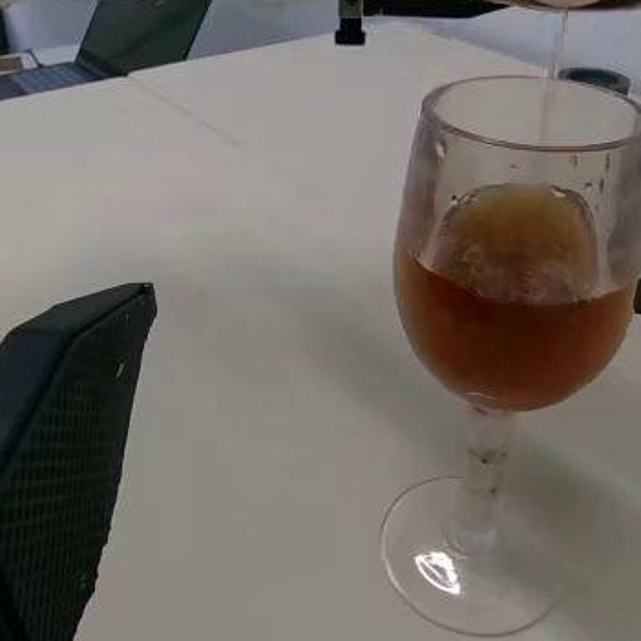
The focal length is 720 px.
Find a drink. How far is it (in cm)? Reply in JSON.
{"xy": [510, 318], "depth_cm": 18.5}
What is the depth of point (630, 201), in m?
0.182
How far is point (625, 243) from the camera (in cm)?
18.5
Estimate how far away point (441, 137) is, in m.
0.183
